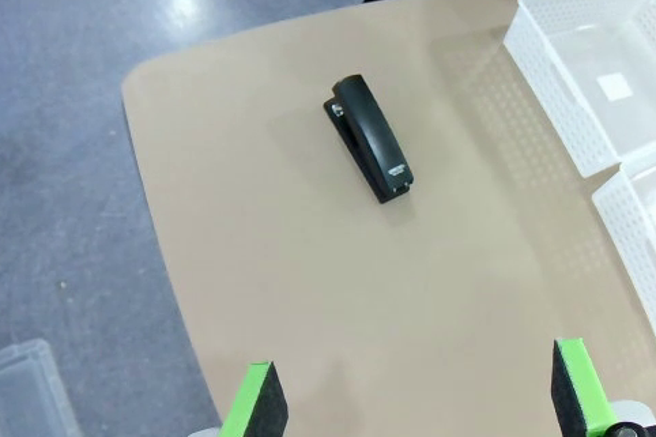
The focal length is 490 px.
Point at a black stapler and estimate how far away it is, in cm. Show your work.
Position in the image: (353, 108)
Edges: (338, 83), (400, 193)
Size in the image = √((400 − 338)² + (193 − 83)²) = 126 px
Physical size ≈ 11.6 cm
Depth = focal length × physical size ÷ size in the image = 490 × 11.6 ÷ 126 = 45.1 cm
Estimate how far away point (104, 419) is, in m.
1.14
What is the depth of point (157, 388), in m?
1.20
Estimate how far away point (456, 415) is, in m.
0.42
